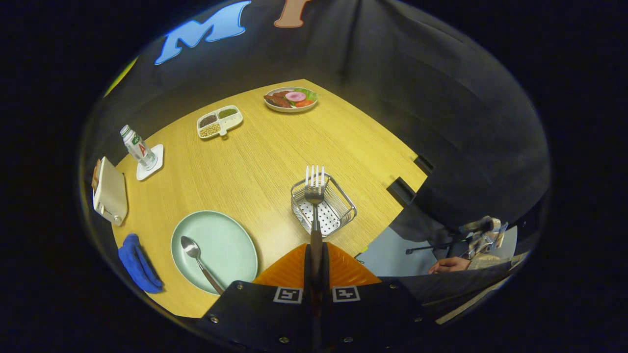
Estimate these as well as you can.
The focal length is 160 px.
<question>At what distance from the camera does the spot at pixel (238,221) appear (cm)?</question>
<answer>28.5</answer>
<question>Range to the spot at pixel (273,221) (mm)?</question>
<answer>300</answer>
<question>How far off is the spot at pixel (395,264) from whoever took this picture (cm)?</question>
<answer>92.6</answer>
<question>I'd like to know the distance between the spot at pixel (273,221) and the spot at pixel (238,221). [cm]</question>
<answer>7.4</answer>
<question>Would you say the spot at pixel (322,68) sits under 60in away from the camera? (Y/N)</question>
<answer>Y.</answer>
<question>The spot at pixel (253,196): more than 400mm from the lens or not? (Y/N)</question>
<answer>N.</answer>
